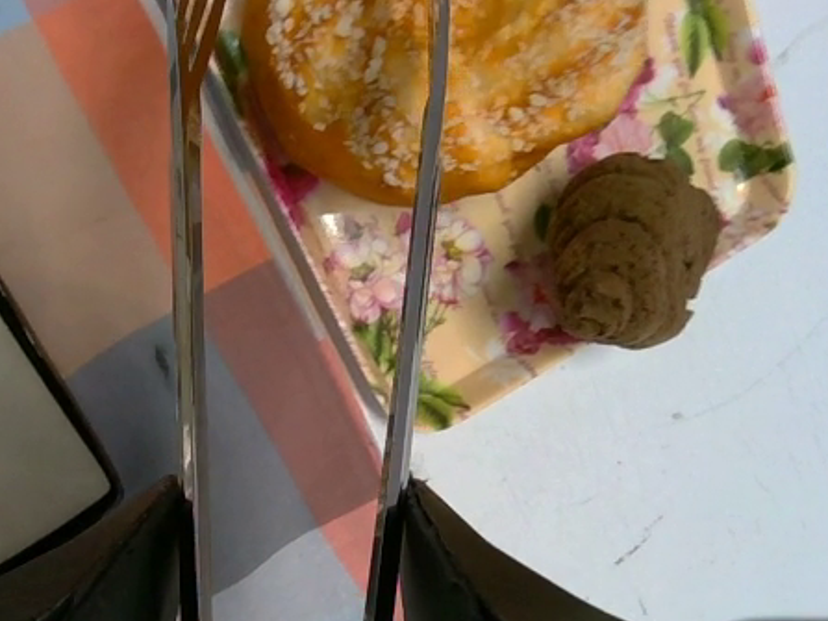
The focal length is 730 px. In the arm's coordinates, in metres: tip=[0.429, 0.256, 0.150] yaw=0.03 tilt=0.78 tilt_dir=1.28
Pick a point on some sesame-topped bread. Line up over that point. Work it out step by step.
Sesame-topped bread: pixel (506, 49)
Going straight down, the gripper lands at: (204, 404)
Error right in the picture ≈ 0.072 m
Error up in the picture ≈ 0.108 m
Picture right, in the arm's axes = (cos(yaw), sin(yaw)) = (cos(0.03), sin(0.03)) = (1.000, 0.030)
Picture up, in the arm's axes = (-sin(yaw), cos(yaw)) = (-0.030, 1.000)
Move = error right × picture right + error up × picture up = 0.072 × (1.000, 0.030) + 0.108 × (-0.030, 1.000) = (0.069, 0.110) m
New position = tip + move = (0.429, 0.256) + (0.069, 0.110) = (0.498, 0.366) m
Length of the move = √(0.069² + 0.110²) = 0.130 m
Already lined up (within 0.02 m)? 0.130 ≥ 0.02, so no
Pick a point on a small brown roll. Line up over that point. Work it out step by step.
Small brown roll: pixel (632, 249)
Going straight down, the gripper lands at: (204, 404)
Error right in the picture ≈ 0.134 m
Error up in the picture ≈ 0.057 m
Picture right, in the arm's axes = (cos(yaw), sin(yaw)) = (cos(0.03), sin(0.03)) = (1.000, 0.030)
Picture up, in the arm's axes = (-sin(yaw), cos(yaw)) = (-0.030, 1.000)
Move = error right × picture right + error up × picture up = 0.134 × (1.000, 0.030) + 0.057 × (-0.030, 1.000) = (0.132, 0.061) m
New position = tip + move = (0.429, 0.256) + (0.132, 0.061) = (0.561, 0.317) m
Length of the move = √(0.132² + 0.061²) = 0.145 m
Already lined up (within 0.02 m)? 0.145 ≥ 0.02, so no
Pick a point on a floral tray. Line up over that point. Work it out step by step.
Floral tray: pixel (714, 67)
Going straight down, the gripper lands at: (204, 404)
Error right in the picture ≈ 0.217 m
Error up in the picture ≈ 0.140 m
Picture right, in the arm's axes = (cos(yaw), sin(yaw)) = (cos(0.03), sin(0.03)) = (1.000, 0.030)
Picture up, in the arm's axes = (-sin(yaw), cos(yaw)) = (-0.030, 1.000)
Move = error right × picture right + error up × picture up = 0.217 × (1.000, 0.030) + 0.140 × (-0.030, 1.000) = (0.213, 0.147) m
New position = tip + move = (0.429, 0.256) + (0.213, 0.147) = (0.642, 0.403) m
Length of the move = √(0.213² + 0.147²) = 0.259 m
Already lined up (within 0.02 m)? 0.259 ≥ 0.02, so no
